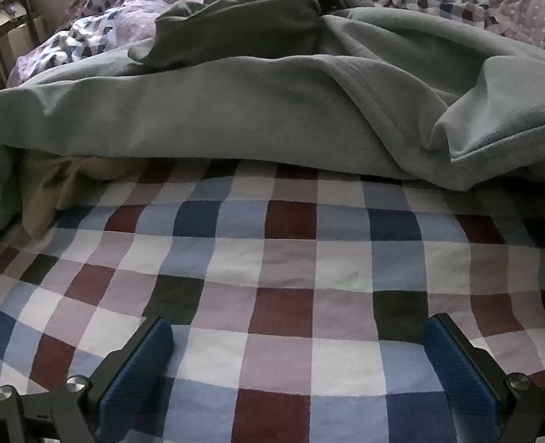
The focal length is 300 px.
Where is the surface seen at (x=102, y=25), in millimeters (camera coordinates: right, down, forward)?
(-345, -389, 441)

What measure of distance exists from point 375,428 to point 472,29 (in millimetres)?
221

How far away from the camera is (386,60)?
0.187 meters

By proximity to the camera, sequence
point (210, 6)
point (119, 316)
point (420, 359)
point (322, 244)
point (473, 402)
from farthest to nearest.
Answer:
1. point (210, 6)
2. point (322, 244)
3. point (119, 316)
4. point (420, 359)
5. point (473, 402)

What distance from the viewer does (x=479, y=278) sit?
0.121 m

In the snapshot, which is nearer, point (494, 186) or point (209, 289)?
point (209, 289)

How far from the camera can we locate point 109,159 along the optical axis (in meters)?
0.187

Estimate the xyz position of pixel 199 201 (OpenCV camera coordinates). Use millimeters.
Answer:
(-43, -12, 176)

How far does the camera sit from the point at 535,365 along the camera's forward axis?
0.265 ft

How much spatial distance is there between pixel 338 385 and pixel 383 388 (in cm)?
1.6

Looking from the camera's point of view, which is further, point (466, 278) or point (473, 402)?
point (466, 278)

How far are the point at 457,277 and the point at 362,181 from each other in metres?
0.078

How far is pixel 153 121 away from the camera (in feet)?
0.576

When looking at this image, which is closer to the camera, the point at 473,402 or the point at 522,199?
the point at 473,402

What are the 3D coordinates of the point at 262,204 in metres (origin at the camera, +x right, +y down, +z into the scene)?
(-0.006, -0.009, 0.167)

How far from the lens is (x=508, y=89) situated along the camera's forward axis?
102 millimetres

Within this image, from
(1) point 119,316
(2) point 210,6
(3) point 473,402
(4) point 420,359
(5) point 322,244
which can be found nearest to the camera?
(3) point 473,402

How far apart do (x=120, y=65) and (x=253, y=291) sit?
20.2cm

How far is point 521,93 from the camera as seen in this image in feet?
0.312

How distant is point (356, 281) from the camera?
4.95 inches

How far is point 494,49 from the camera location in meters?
0.122

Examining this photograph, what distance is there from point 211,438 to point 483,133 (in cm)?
16.4

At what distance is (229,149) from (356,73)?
84mm
